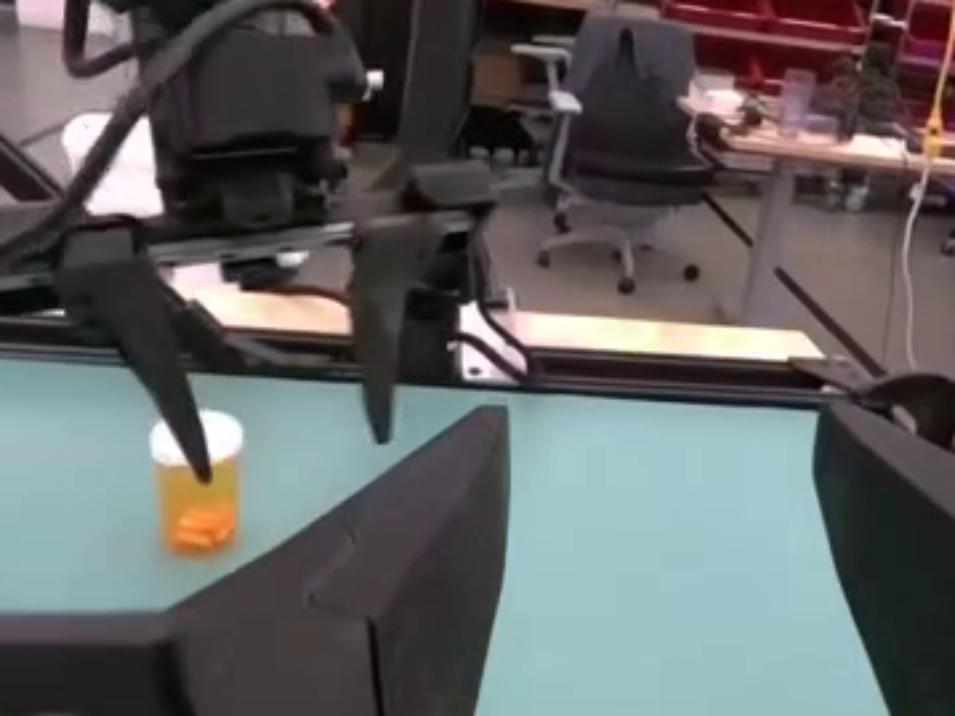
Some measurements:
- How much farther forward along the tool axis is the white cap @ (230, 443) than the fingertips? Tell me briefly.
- Something like 12.2 inches.
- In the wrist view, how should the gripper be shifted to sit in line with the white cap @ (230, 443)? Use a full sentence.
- The offset is 7.9 inches to the left and 7.3 inches down.
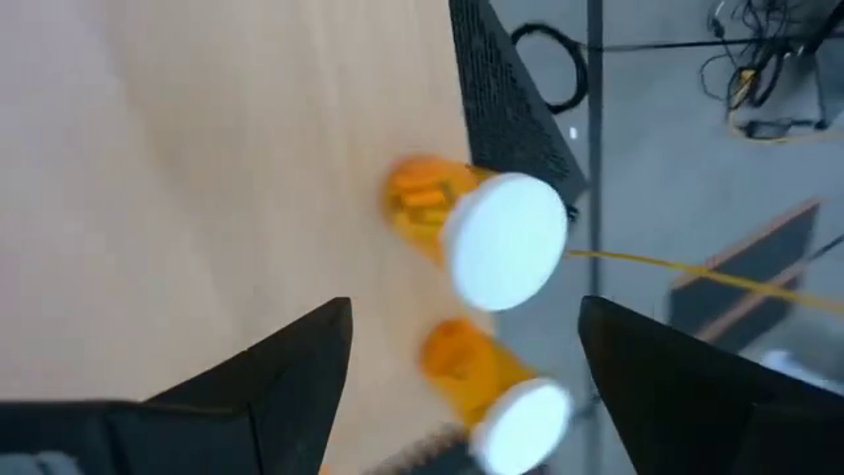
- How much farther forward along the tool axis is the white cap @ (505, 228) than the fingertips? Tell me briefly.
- Something like 1.1 inches.
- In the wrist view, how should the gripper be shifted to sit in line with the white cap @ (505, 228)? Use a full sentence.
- The offset is 0.6 inches to the right and 0.5 inches up.
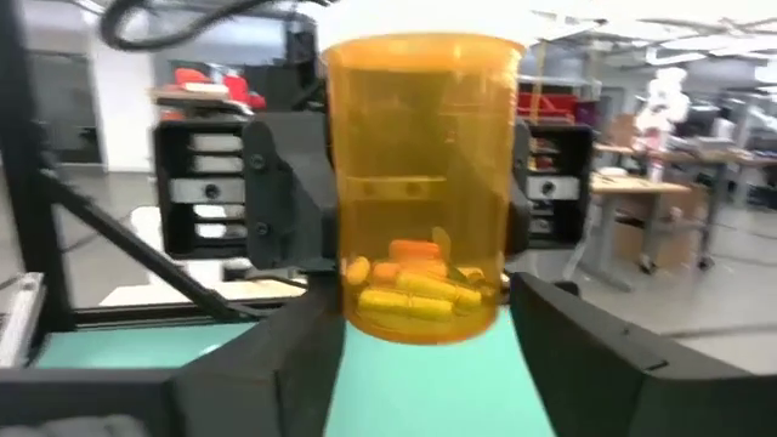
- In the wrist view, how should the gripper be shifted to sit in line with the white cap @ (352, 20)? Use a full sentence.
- The offset is 0.7 inches to the left and 2.6 inches up.
